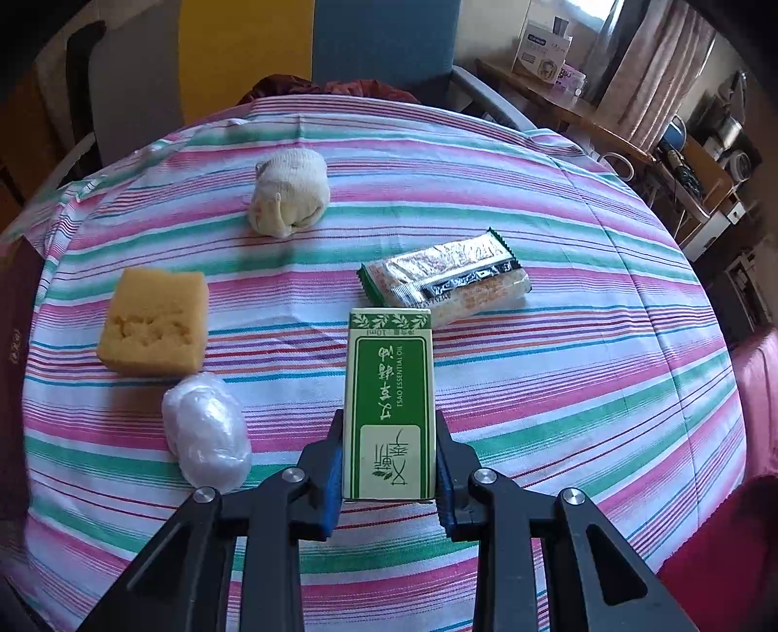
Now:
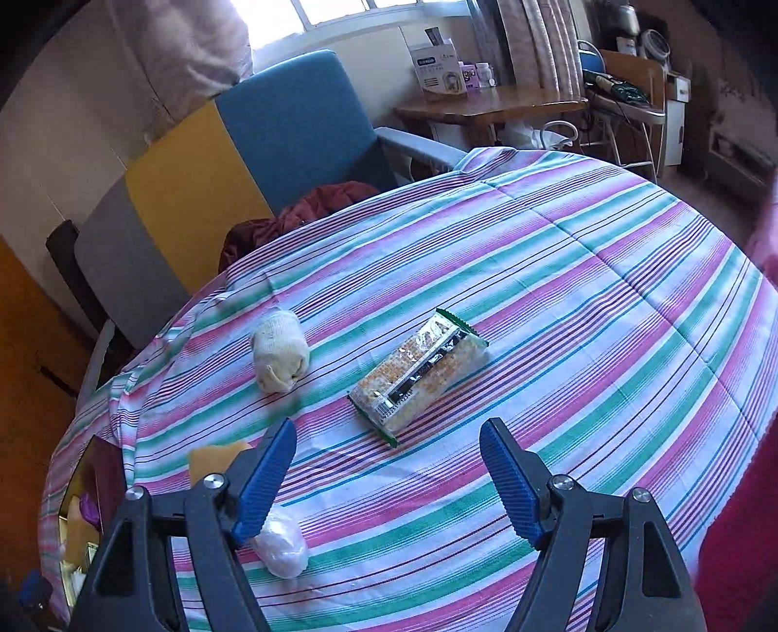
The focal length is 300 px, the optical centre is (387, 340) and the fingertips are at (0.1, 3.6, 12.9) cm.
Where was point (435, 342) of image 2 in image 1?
[485, 258]
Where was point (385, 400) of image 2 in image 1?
[414, 291]
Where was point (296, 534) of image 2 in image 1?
[240, 428]
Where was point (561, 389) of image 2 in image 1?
[582, 370]
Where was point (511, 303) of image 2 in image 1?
[555, 267]
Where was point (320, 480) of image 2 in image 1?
[287, 361]
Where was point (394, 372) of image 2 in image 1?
[432, 266]
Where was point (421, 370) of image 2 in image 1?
[466, 278]
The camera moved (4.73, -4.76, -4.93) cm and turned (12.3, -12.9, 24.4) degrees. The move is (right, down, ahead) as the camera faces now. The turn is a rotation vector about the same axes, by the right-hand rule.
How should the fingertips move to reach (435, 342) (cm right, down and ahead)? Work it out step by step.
Match in image 1: (485, 258)
Lens distortion: small
With the camera's turn undone = (485, 258) rotated by (-12.3, 12.9, -24.4) degrees = (525, 270)
Disparity in x = 525 - 435 = 90 px
Pixels from centre = 525 - 387 = 138 px
Depth = (focal length × move right - pixels from centre × move ahead) / disparity = (300 × 4.73 - 138 × (-4.93)) / 90 = (1419 - (-680.34)) / 90 = 2099.34 / 90 = 23.3 cm
Right of the camera = (x - centre x) × depth / focal length = (435 - 387) × 23.3 / 300 = 3.7 cm
Down from the camera = (y - centre y) × depth / focal length = (342 - 340) × 23.3 / 300 = 0.2 cm
From the fingertips = (right, down, depth) - fingertips = (3.7, 0.2, 23.3) - (0.1, 3.6, 12.9) = (3.6, -3.4, 10.4) cm
Between the fingers? no
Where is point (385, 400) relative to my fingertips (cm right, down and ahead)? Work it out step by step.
Match in image 1: (414, 291)
Lens distortion: small
With the camera's turn undone = (414, 291) rotated by (-12.3, 12.9, -24.4) degrees = (472, 332)
Disparity in x = 472 - 385 = 87 px
Pixels from centre = 472 - 387 = 85 px
Depth = (focal length × move right - pixels from centre × move ahead) / disparity = (300 × 4.73 - 85 × (-4.93)) / 87 = (1419 - (-419.05)) / 87 = 1838.05 / 87 = 21.1 cm
Right of the camera = (x - centre x) × depth / focal length = (385 - 387) × 21.1 / 300 = -0.1 cm
Down from the camera = (y - centre y) × depth / focal length = (400 - 340) × 21.1 / 300 = 4.2 cm
From the fingertips = (right, down, depth) - fingertips = (-0.1, 4.2, 21.1) - (0.1, 3.6, 12.9) = (-0.2, 0.6, 8.2) cm
Between the fingers? no
